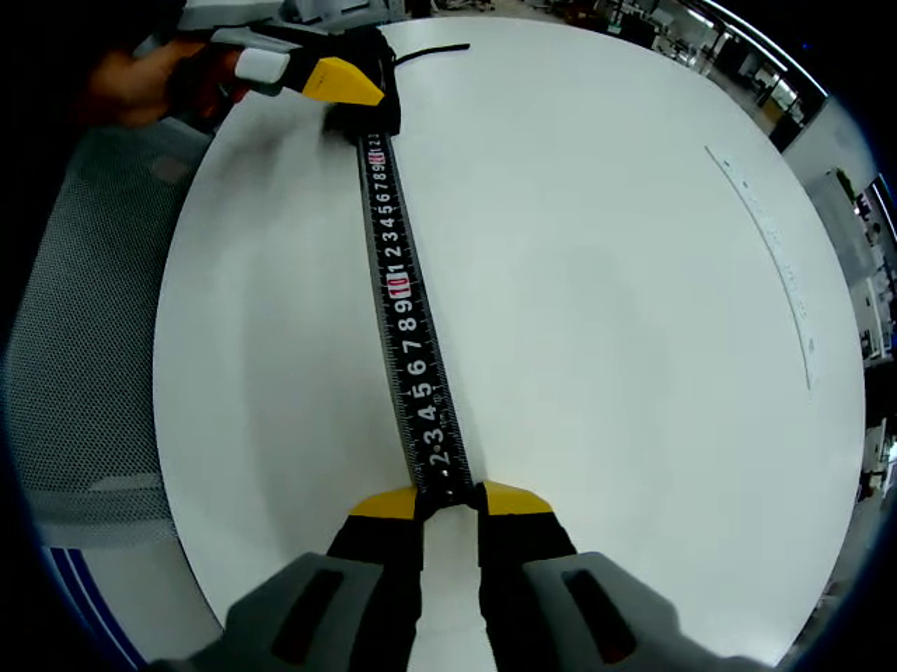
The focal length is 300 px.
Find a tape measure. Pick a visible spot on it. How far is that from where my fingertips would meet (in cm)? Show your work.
Where the fingertips would meet: at (461, 482), depth ≈ 12.5 cm
Tape measure: at (415, 370), depth ≈ 11.7 cm
Ahead = object depth − fingertip depth = 11.7 − 12.5 = -0.8 cm
Right of the fingertips ≈ -1.9 cm
Down from the fingertips ≈ -5.2 cm
Straight-line distance = √(ahead² + right² + down²) = √((-0.8)² + (-1.9)² + (-5.2)²) = 5.6 cm
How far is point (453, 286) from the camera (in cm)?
14.6
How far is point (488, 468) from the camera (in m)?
0.127
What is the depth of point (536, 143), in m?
0.172
